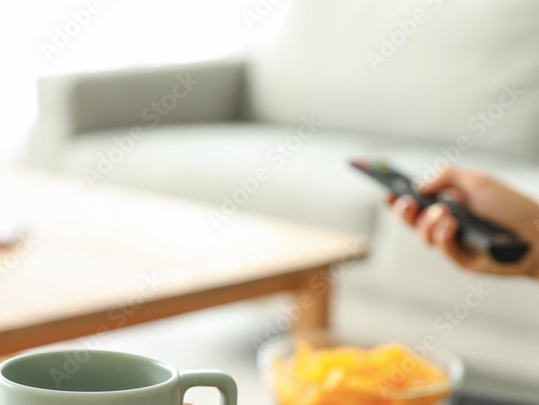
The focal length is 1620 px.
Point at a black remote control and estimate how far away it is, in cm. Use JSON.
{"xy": [464, 216], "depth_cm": 136.6}
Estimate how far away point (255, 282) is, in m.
1.650
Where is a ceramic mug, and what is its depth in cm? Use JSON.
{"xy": [93, 396], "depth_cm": 82.9}
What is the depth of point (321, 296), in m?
1.836
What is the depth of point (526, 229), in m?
1.325
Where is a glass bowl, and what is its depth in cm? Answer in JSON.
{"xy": [362, 391], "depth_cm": 119.2}
